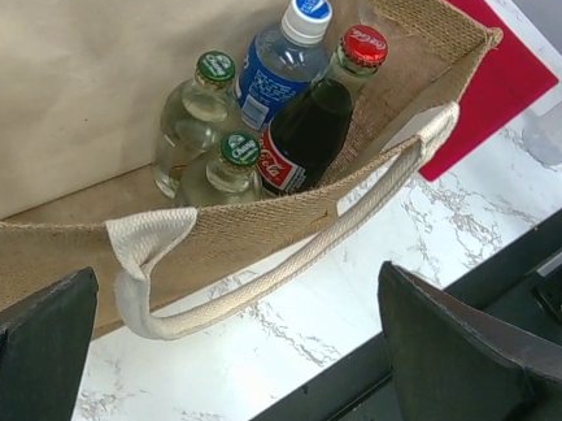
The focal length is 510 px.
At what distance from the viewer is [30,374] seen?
98 millimetres

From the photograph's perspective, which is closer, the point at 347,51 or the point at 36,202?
the point at 347,51

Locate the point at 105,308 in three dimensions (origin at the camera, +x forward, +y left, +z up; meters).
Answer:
(0.331, 0.117, -0.065)

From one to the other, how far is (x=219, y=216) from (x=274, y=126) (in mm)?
166

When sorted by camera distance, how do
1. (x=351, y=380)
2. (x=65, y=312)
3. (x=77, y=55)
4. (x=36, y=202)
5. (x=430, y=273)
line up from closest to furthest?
1. (x=65, y=312)
2. (x=77, y=55)
3. (x=36, y=202)
4. (x=351, y=380)
5. (x=430, y=273)

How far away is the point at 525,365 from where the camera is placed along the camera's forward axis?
0.260ft

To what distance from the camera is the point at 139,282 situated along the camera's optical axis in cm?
20.5

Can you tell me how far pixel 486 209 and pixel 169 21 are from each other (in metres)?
0.42

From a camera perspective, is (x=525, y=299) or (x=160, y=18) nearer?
(x=160, y=18)

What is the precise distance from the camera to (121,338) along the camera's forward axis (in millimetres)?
415

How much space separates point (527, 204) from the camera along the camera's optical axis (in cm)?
62.2

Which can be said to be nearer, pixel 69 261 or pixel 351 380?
pixel 69 261

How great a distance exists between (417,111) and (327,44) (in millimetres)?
97

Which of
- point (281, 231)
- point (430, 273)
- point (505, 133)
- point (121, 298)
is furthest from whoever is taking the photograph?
point (505, 133)

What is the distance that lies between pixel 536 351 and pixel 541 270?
1.833 ft

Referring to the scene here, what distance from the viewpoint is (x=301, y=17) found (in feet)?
1.12

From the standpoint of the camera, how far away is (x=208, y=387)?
1.380 feet

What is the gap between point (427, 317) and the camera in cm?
11.1

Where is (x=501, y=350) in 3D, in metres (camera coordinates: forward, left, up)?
(0.087, -0.036, -0.023)

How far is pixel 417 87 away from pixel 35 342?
1.020 feet

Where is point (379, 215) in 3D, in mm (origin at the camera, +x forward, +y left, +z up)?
(550, -103, -5)

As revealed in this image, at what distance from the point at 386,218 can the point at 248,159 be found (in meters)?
0.26

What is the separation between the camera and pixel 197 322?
31.1 centimetres
